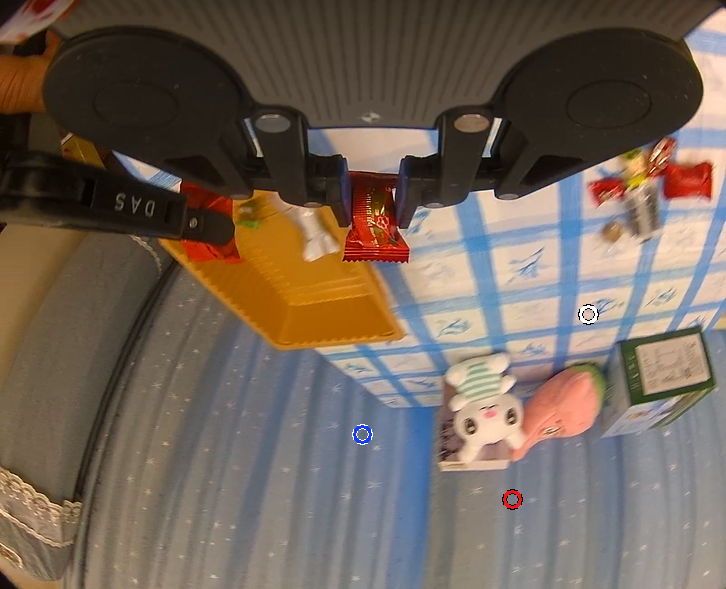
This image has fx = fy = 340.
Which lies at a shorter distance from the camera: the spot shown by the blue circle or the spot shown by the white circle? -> the spot shown by the white circle
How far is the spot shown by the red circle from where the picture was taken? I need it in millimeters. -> 707 millimeters
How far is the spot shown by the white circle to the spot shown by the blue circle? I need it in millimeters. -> 645 millimeters
